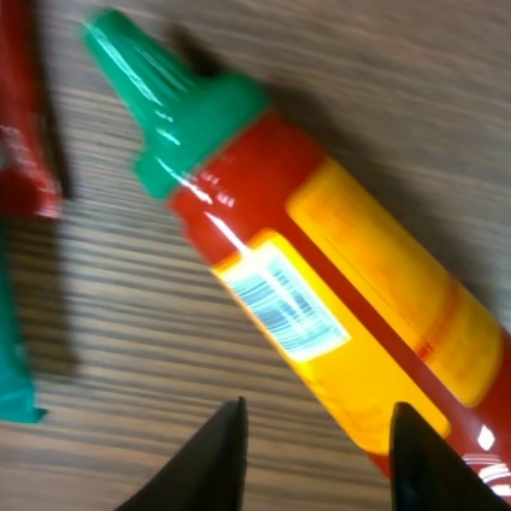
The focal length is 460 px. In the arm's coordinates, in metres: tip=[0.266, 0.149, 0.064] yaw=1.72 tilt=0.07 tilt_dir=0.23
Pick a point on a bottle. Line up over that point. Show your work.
Bottle: at (386, 338)
Going straight down, the gripper lands at: (317, 342)
Offset right in the picture ≈ 0.017 m
Offset up in the picture ≈ 0.001 m
Picture right, in the arm's axes = (cos(yaw), sin(yaw)) = (cos(1.72), sin(1.72)) = (-0.149, 0.989)
Picture up, in the arm's axes = (-sin(yaw), cos(yaw)) = (-0.989, -0.149)
Move = offset right × picture right + offset up × picture up = 0.017 × (-0.149, 0.989) + 0.001 × (-0.989, -0.149) = (-0.004, 0.017) m
Goal = tip + move = (0.266, 0.149) + (-0.004, 0.017) = (0.262, 0.166) m
Distance to move = √((-0.004)² + 0.017²) = 0.017 m
Lined up before moving (within 0.02 m)? 0.017 < 0.02, so yes
